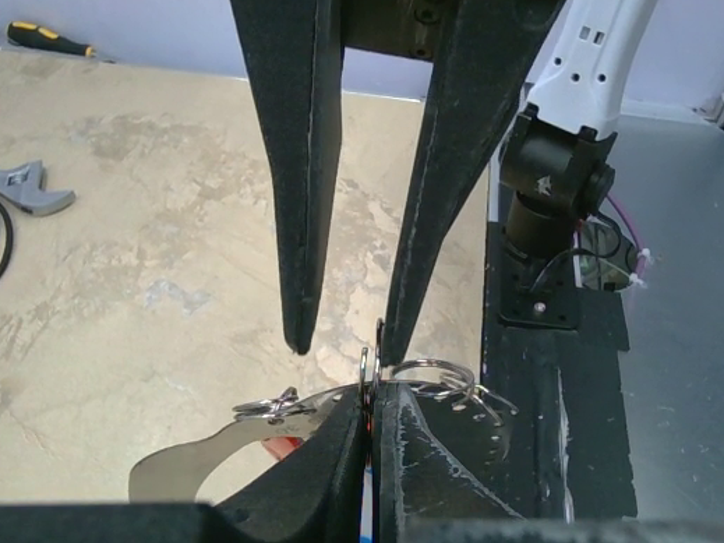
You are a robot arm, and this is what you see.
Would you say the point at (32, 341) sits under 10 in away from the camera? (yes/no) No
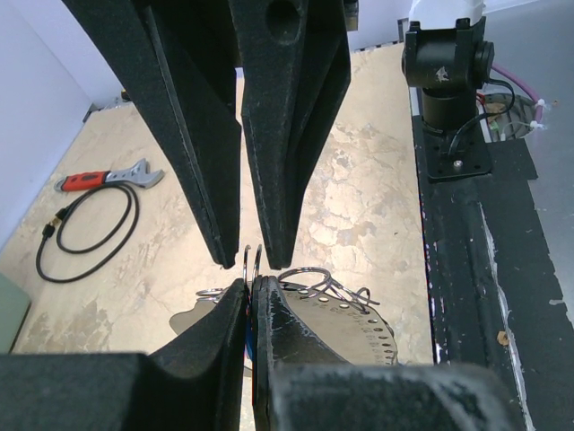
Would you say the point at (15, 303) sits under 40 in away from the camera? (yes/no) Yes
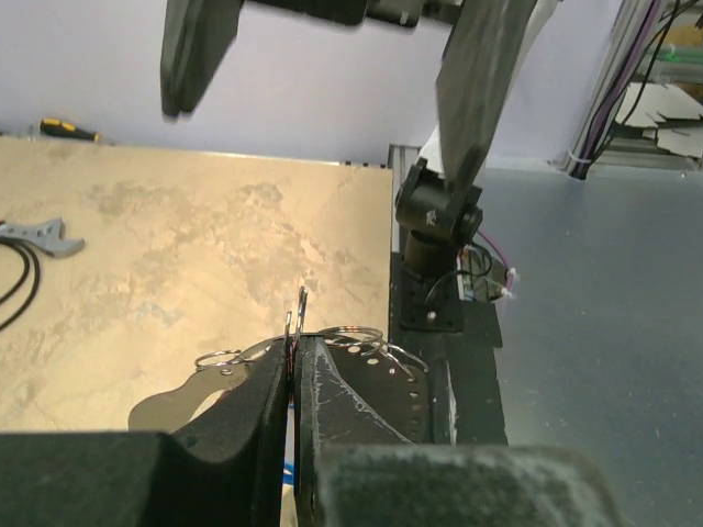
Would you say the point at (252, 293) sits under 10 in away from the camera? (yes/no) No
